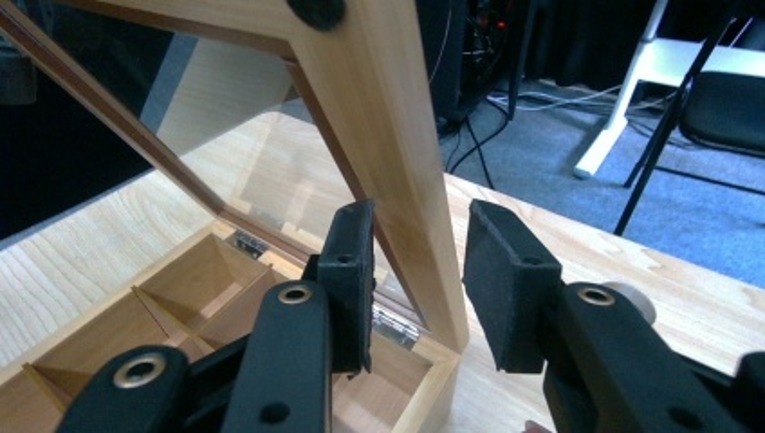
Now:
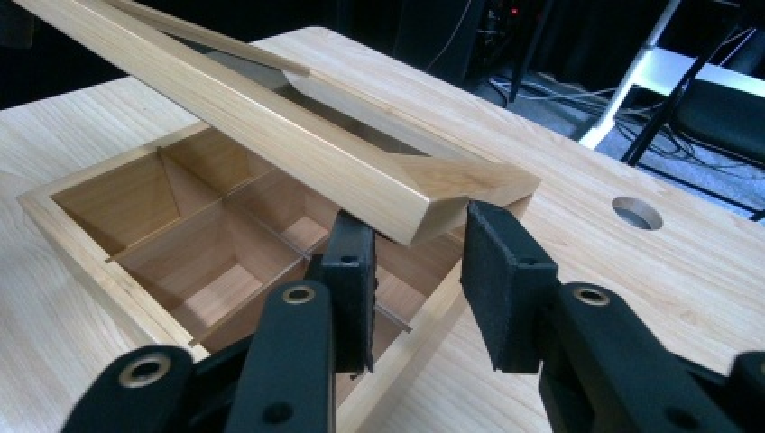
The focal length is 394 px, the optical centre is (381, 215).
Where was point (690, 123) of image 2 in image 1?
[700, 125]
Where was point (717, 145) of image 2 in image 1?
[733, 145]
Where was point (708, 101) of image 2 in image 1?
[719, 96]
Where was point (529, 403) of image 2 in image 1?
out of view
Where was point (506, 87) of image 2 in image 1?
[504, 101]
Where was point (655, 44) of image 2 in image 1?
[655, 35]
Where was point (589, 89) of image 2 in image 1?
[594, 88]
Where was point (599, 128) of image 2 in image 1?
[611, 130]
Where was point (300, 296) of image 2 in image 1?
on the gripper
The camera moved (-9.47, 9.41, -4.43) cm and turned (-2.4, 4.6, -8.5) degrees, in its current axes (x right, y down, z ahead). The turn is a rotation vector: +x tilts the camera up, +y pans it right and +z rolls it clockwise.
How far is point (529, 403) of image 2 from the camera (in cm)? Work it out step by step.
Same point in image 1: out of view, so can't triangulate
Estimated depth ≈ 24.7 cm
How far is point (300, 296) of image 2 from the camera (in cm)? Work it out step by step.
Same point in image 1: it moves with the camera, so can't triangulate
Estimated depth ≈ 7.0 cm
